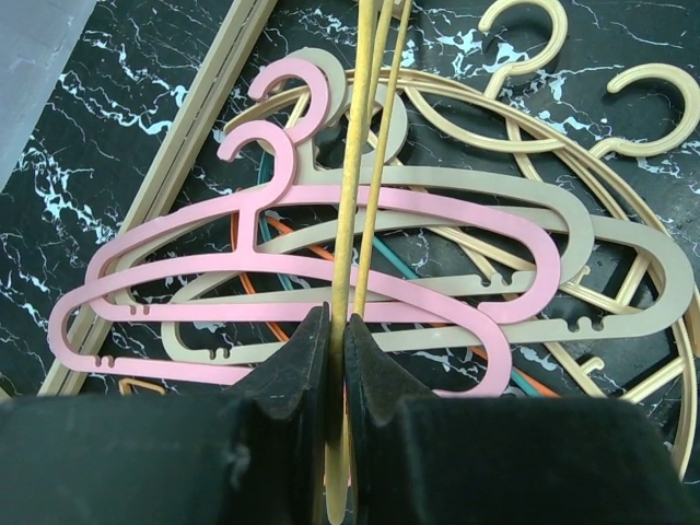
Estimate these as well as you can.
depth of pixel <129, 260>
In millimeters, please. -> 417
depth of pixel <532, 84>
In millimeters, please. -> 348
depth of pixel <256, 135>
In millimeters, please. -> 367
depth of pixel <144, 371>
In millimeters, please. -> 386
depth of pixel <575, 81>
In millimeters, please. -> 338
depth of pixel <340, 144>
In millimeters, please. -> 398
